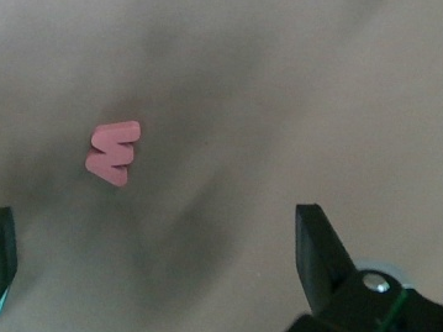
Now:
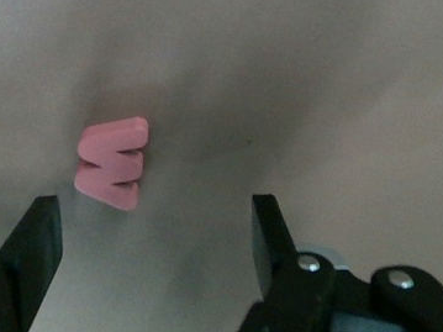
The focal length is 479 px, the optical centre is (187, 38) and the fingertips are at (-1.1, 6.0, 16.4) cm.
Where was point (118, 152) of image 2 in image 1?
[118, 144]
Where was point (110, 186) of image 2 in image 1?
[110, 168]
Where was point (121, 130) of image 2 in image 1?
[122, 128]
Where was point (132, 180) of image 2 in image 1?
[125, 164]
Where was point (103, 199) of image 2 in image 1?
[104, 177]
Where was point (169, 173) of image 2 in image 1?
[152, 161]
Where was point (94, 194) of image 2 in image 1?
[98, 173]
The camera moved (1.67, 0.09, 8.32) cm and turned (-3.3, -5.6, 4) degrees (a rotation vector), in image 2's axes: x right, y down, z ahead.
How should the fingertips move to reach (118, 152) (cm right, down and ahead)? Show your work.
Same point in image 1: (118, 144)
Lens distortion: small
With the camera's turn undone = (118, 144) rotated by (3.3, 5.6, -4) degrees = (172, 117)
Parallax in x = 172 − 118 = 54 px
Pixels from centre = 172 − 187 = -15 px
Depth = (focal length × move right − pixels from centre × move ahead) / parallax = (479 × 1.67 − (-15) × 8.32) / 54 = (799.93 − (-124.8)) / 54 = 924.73 / 54 = 17.1 cm
Right of the camera = (x − centre x) × depth / focal length = (118 − 187) × 17.1 / 479 = -2.5 cm
Down from the camera = (y − centre y) × depth / focal length = (152 − 38) × 17.1 / 479 = 4.1 cm
From the fingertips = (right, down, depth) − fingertips = (-2.5, 4.1, 17.1) − (-1.1, 6.0, 16.4) = (-1.4, -1.9, 0.7) cm
Between the fingers? no
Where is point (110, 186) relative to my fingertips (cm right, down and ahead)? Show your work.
Same point in image 1: (110, 168)
Lens distortion: small
With the camera's turn undone = (110, 168) rotated by (3.3, 5.6, -4) degrees = (166, 141)
Parallax in x = 166 − 110 = 56 px
Pixels from centre = 166 − 187 = -21 px
Depth = (focal length × move right − pixels from centre × move ahead) / parallax = (479 × 1.67 − (-21) × 8.32) / 56 = (799.93 − (-174.72)) / 56 = 974.65 / 56 = 17.4 cm
Right of the camera = (x − centre x) × depth / focal length = (110 − 187) × 17.4 / 479 = -2.8 cm
Down from the camera = (y − centre y) × depth / focal length = (186 − 38) × 17.4 / 479 = 5.4 cm
From the fingertips = (right, down, depth) − fingertips = (-2.8, 5.4, 17.4) − (-1.1, 6.0, 16.4) = (-1.7, -0.6, 1.0) cm
Between the fingers? maybe
